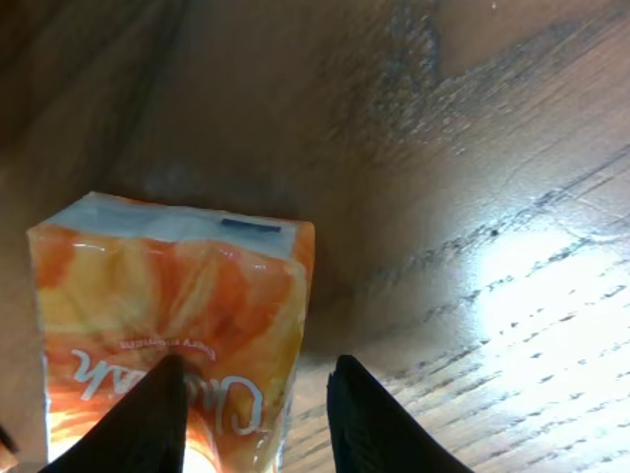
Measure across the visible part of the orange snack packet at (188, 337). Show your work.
Physical size: about 5.4 cm
Endpoints: (40, 321), (299, 350)
Apparent size = sqrt((299 - 40)^2 + (350 - 321)^2) = 261 px
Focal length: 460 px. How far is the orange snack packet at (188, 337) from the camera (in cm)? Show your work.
Depth = focal length * physical size / apparent size = 460 * 5.4 / 261 = 9.5 cm
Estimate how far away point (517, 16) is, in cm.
7.9
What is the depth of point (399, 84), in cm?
8.6
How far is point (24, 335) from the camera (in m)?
0.127
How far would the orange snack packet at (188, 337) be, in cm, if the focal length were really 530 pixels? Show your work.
Depth = focal length * physical size / apparent size = 530 * 5.4 / 261 = 11.0 cm
